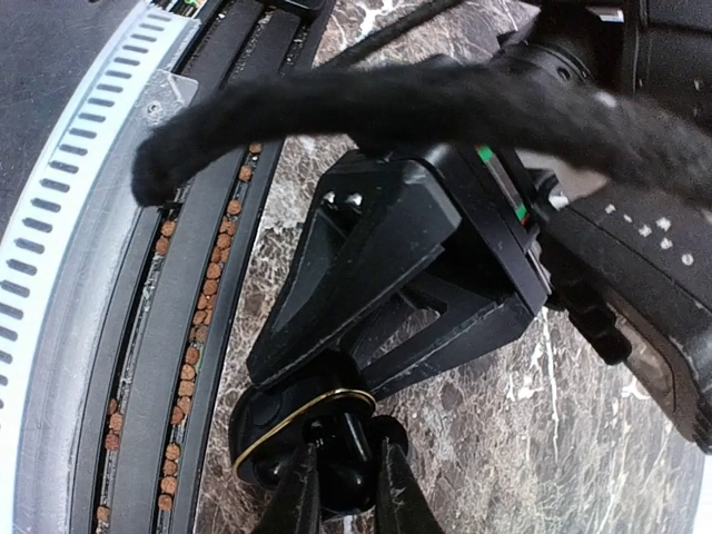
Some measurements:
(1) Compute the depth of the spot at pixel (x=37, y=106) in camera coordinates.
Solution: Roughly 151 millimetres
(2) Which of these is closer to the viewer: the spot at pixel (x=612, y=347) or the spot at pixel (x=253, y=471)?
Solution: The spot at pixel (x=612, y=347)
(3) As seen in the photo, which lies farther from the camera: the spot at pixel (x=35, y=318) or the spot at pixel (x=214, y=180)?
Solution: The spot at pixel (x=214, y=180)
(4) Is it the case that the spot at pixel (x=174, y=377) lies farther from the camera than the spot at pixel (x=324, y=140)? Write 1 for yes and 0 for no.
Solution: 0
